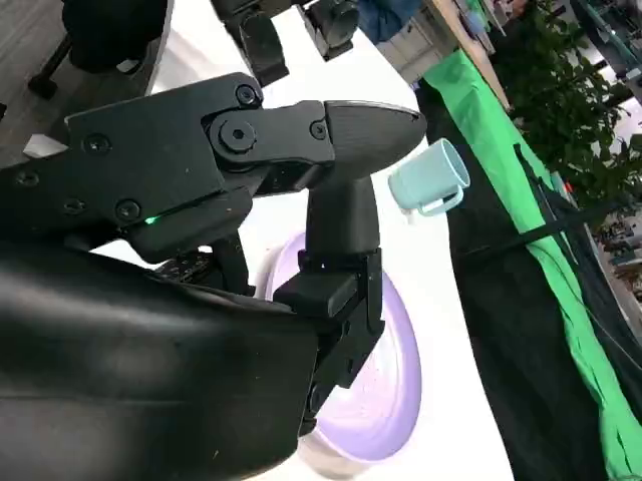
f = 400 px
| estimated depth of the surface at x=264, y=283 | 0.29 m |
